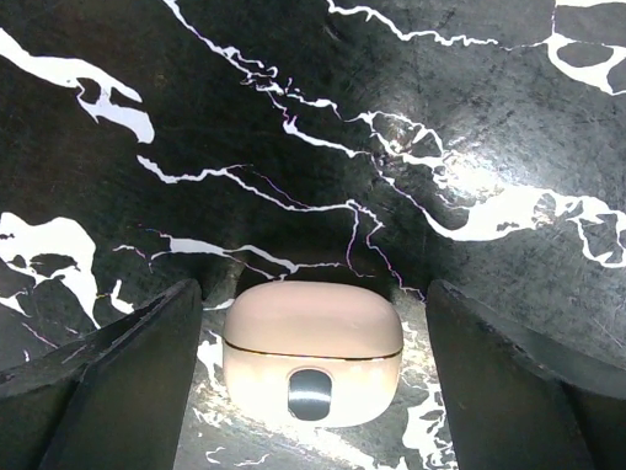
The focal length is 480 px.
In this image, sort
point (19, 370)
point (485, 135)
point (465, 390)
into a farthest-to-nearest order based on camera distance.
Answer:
point (485, 135) > point (465, 390) > point (19, 370)

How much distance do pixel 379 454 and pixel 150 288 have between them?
0.331 ft

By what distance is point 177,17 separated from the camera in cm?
12.7

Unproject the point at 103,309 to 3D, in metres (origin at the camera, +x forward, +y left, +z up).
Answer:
(0.158, 0.068, -0.024)

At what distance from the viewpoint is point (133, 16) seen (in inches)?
4.99

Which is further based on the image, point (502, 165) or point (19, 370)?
point (502, 165)

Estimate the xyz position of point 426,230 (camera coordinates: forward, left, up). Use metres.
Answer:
(0.145, -0.034, 0.001)

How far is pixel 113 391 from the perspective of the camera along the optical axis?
0.088 m

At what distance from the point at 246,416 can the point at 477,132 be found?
4.80 inches

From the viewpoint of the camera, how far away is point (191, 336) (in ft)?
0.463

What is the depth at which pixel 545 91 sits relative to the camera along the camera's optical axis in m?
0.130

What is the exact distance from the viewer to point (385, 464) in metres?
0.177

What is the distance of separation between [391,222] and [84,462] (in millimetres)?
99

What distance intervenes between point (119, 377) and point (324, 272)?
74mm

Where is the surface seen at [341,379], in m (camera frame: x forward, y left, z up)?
(0.135, -0.008, -0.040)

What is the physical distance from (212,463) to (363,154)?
0.126 metres

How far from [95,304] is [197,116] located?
0.234ft

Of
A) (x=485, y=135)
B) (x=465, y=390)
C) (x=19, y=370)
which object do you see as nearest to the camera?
(x=19, y=370)

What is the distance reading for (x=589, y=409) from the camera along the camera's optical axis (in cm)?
6.1

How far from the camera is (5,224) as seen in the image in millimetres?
148

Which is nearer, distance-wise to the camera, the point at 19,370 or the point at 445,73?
the point at 19,370

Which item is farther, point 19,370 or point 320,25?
point 320,25

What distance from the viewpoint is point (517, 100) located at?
5.17 inches
